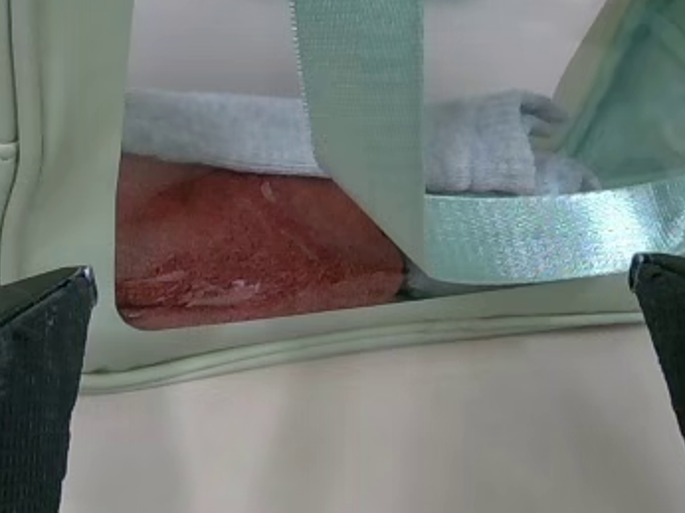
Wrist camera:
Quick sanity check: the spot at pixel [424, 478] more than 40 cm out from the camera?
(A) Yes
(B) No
(B)
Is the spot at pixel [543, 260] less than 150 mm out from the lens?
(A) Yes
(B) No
(B)
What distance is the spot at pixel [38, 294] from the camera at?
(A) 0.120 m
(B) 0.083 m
(B)
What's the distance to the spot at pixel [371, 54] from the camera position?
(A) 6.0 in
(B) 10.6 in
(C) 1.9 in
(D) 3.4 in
(A)
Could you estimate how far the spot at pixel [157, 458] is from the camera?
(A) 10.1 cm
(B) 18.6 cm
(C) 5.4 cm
(B)
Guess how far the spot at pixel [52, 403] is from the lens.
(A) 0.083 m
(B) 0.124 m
(A)
